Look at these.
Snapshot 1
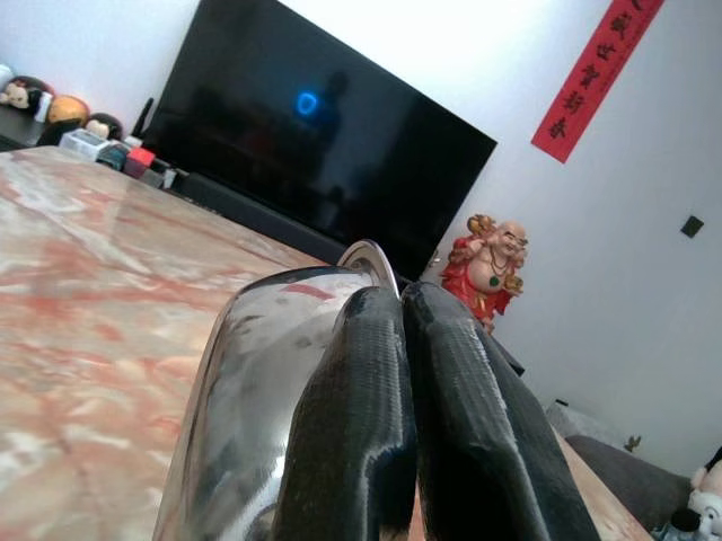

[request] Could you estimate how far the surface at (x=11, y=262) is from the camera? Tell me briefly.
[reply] Roughly 400 mm.
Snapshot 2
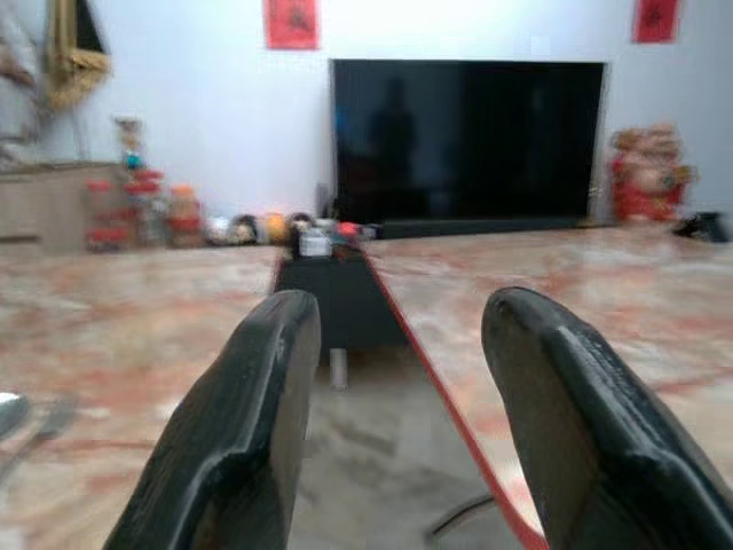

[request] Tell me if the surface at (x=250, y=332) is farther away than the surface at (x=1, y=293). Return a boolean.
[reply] False
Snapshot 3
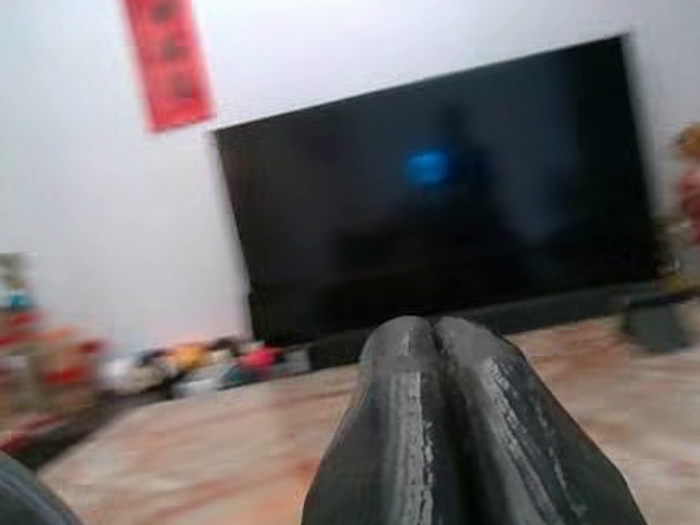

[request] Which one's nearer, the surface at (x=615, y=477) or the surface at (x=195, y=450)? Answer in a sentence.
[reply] The surface at (x=615, y=477) sits closer.
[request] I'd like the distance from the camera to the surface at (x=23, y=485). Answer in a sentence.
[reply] I'd estimate 235 mm.
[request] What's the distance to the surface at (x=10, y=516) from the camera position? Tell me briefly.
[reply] Roughly 235 mm from the viewpoint.
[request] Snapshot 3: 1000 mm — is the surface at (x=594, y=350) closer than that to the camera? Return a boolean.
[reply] True
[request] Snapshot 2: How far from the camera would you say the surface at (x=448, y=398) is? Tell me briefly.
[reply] 437 mm or so.
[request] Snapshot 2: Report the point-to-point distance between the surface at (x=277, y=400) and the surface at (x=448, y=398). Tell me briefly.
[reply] Roughly 395 mm in a straight line.
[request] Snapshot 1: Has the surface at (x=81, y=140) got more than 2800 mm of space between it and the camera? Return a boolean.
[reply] False
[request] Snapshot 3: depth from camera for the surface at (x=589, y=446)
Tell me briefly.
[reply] Around 71 mm.
